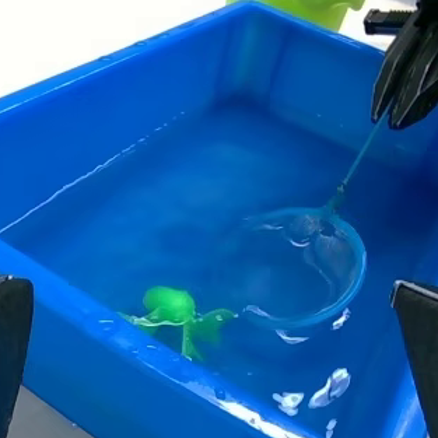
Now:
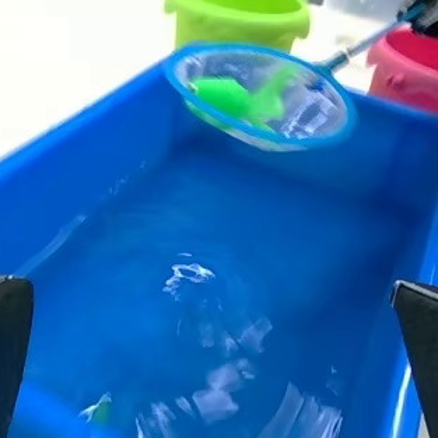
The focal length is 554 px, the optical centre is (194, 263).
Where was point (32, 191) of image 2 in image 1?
[76, 118]
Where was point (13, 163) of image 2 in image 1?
[60, 86]
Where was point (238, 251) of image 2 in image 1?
[271, 207]
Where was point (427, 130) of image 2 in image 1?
out of view
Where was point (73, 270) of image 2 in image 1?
[106, 206]
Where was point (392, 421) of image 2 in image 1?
hidden
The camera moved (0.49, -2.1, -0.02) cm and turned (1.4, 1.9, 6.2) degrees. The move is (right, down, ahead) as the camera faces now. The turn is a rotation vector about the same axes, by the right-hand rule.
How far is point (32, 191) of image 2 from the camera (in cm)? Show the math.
Match in image 1: (76, 118)
Lens distortion: small
With the camera's turn undone = (76, 118) rotated by (-1.4, -1.9, -6.2) degrees = (43, 146)
Parallax in y = 146 - 191 = -45 px
Pixels from centre = 146 - 263 = -117 px
Depth = (focal length * move down - pixels from centre * move ahead) / parallax = (554 * (-2.1) - (-117) * (-0.02)) / (-45) = (-1163.4 - 2.34) / (-45) = -1165.74 / (-45) = 25.9 cm
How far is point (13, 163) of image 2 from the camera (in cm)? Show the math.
Match in image 1: (60, 86)
Lens distortion: small
With the camera's turn undone = (60, 86) rotated by (-1.4, -1.9, -6.2) degrees = (24, 116)
Parallax in y = 116 - 163 = -47 px
Pixels from centre = 116 - 263 = -147 px
Depth = (focal length * move down - pixels from centre * move ahead) / parallax = (554 * (-2.1) - (-147) * (-0.02)) / (-47) = (-1163.4 - 2.94) / (-47) = -1166.34 / (-47) = 24.8 cm
